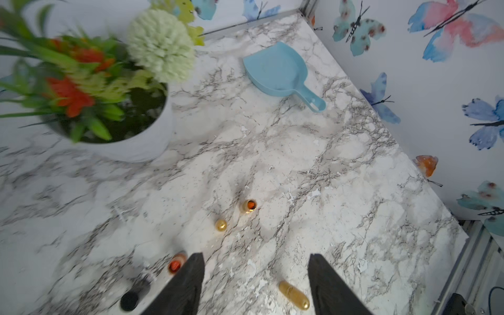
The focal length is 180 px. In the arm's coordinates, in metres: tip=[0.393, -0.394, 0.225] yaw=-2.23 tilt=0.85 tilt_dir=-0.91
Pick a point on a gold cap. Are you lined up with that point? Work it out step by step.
Gold cap: pixel (220, 225)
Spot straight below the gripper: (219, 240)
Gap right in the picture ≈ -0.001 m
Gap up in the picture ≈ 0.021 m
Picture right, in the arm's axes = (cos(yaw), sin(yaw)) = (cos(-2.23), sin(-2.23)) = (-0.612, -0.790)
Picture up, in the arm's axes = (-sin(yaw), cos(yaw)) = (0.790, -0.612)
Move = gap right × picture right + gap up × picture up = -0.001 × (-0.612, -0.790) + 0.021 × (0.790, -0.612) = (0.017, -0.012) m
Goal = tip + move = (0.393, -0.394) + (0.017, -0.012) = (0.410, -0.406) m
Distance to move = √(0.017² + (-0.012)²) = 0.021 m
Lined up (within 0.02 m)? 0.021 ≥ 0.02, so no
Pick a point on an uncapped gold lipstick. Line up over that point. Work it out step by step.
Uncapped gold lipstick: pixel (248, 206)
Spot straight below the gripper: (219, 240)
Gap right in the picture ≈ 0.041 m
Gap up in the picture ≈ 0.047 m
Picture right, in the arm's axes = (cos(yaw), sin(yaw)) = (cos(-2.23), sin(-2.23)) = (-0.612, -0.790)
Picture up, in the arm's axes = (-sin(yaw), cos(yaw)) = (0.790, -0.612)
Move = gap right × picture right + gap up × picture up = 0.041 × (-0.612, -0.790) + 0.047 × (0.790, -0.612) = (0.012, -0.061) m
Goal = tip + move = (0.393, -0.394) + (0.012, -0.061) = (0.405, -0.455) m
Distance to move = √(0.012² + (-0.061)²) = 0.062 m
Lined up before the move (within 0.02 m)? 0.062 ≥ 0.02, so no
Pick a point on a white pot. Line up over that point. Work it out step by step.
White pot: pixel (141, 145)
Spot straight below the gripper: (219, 240)
Gap right in the picture ≈ -0.106 m
Gap up in the picture ≈ 0.104 m
Picture right, in the arm's axes = (cos(yaw), sin(yaw)) = (cos(-2.23), sin(-2.23)) = (-0.612, -0.790)
Picture up, in the arm's axes = (-sin(yaw), cos(yaw)) = (0.790, -0.612)
Move = gap right × picture right + gap up × picture up = -0.106 × (-0.612, -0.790) + 0.104 × (0.790, -0.612) = (0.147, 0.020) m
Goal = tip + move = (0.393, -0.394) + (0.147, 0.020) = (0.540, -0.374) m
Distance to move = √(0.147² + 0.020²) = 0.148 m
Lined up before the move (within 0.02 m)? 0.148 ≥ 0.02, so no
